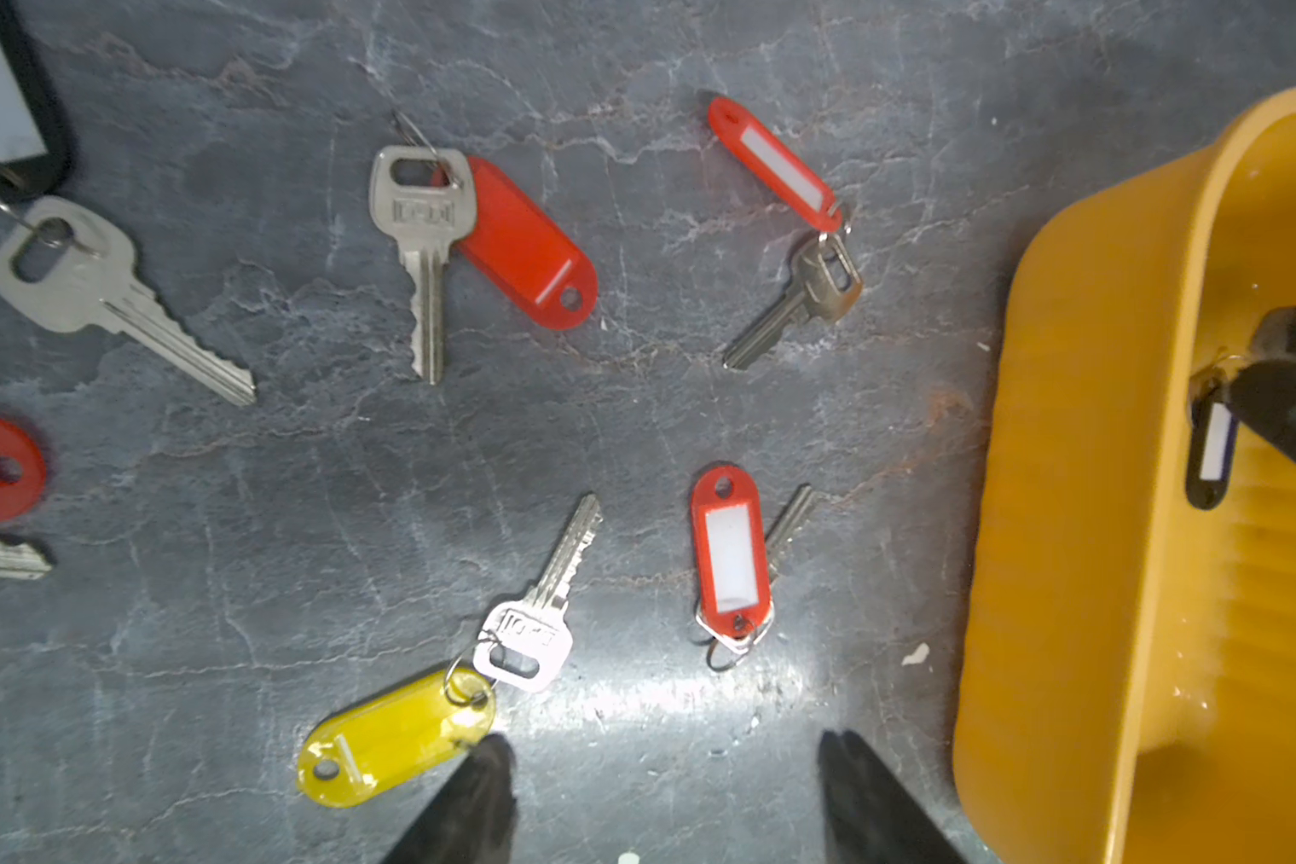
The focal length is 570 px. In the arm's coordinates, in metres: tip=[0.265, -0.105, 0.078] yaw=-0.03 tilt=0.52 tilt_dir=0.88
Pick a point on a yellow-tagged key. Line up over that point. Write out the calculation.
Yellow-tagged key: pixel (407, 732)
Going straight down, the gripper lands at: (583, 603)
Error right in the picture ~ -0.046 m
Error up in the picture ~ -0.026 m
Picture right, in the arm's axes = (cos(yaw), sin(yaw)) = (cos(-0.03), sin(-0.03)) = (1.000, -0.030)
Picture up, in the arm's axes = (-sin(yaw), cos(yaw)) = (0.030, 1.000)
Move = error right * picture right + error up * picture up = -0.046 * (1.000, -0.030) + (-0.026) * (0.030, 1.000) = (-0.047, -0.025) m
Goal = tip + move = (0.265, -0.105) + (-0.047, -0.025) = (0.218, -0.130) m
Length of the move = sqrt((-0.047)**2 + (-0.025)**2) = 0.053 m
Lined up before the move (within 0.02 m)? 0.053 >= 0.02, so no
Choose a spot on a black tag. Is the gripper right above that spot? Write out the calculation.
Black tag: pixel (3, 81)
Going straight down, the gripper lands at: (583, 603)
Error right in the picture ~ -0.118 m
Error up in the picture ~ 0.117 m
Picture right, in the arm's axes = (cos(yaw), sin(yaw)) = (cos(-0.03), sin(-0.03)) = (1.000, -0.030)
Picture up, in the arm's axes = (-sin(yaw), cos(yaw)) = (0.030, 1.000)
Move = error right * picture right + error up * picture up = -0.118 * (1.000, -0.030) + 0.117 * (0.030, 1.000) = (-0.114, 0.121) m
Goal = tip + move = (0.265, -0.105) + (-0.114, 0.121) = (0.151, 0.016) m
Length of the move = sqrt((-0.114)**2 + 0.121**2) = 0.166 m
Lined up (within 0.02 m)? 0.166 >= 0.02, so no
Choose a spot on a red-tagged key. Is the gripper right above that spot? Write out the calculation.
Red-tagged key: pixel (737, 127)
Going straight down, the gripper lands at: (583, 603)
Error right in the picture ~ 0.043 m
Error up in the picture ~ 0.124 m
Picture right, in the arm's axes = (cos(yaw), sin(yaw)) = (cos(-0.03), sin(-0.03)) = (1.000, -0.030)
Picture up, in the arm's axes = (-sin(yaw), cos(yaw)) = (0.030, 1.000)
Move = error right * picture right + error up * picture up = 0.043 * (1.000, -0.030) + 0.124 * (0.030, 1.000) = (0.047, 0.123) m
Goal = tip + move = (0.265, -0.105) + (0.047, 0.123) = (0.312, 0.018) m
Length of the move = sqrt(0.047**2 + 0.123**2) = 0.132 m
Lined up (within 0.02 m)? 0.132 >= 0.02, so no
